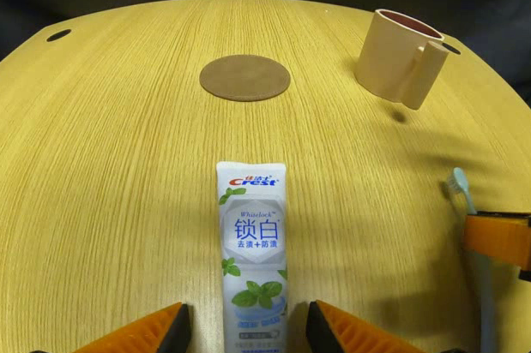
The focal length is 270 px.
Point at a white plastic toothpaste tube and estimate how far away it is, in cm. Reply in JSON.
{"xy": [253, 272], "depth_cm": 11.9}
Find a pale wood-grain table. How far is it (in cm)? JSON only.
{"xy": [66, 186], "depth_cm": 16.1}
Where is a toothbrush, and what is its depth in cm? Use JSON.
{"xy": [461, 186], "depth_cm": 15.9}
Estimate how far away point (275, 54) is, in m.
0.259
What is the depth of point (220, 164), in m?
0.162
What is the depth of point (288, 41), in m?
0.281
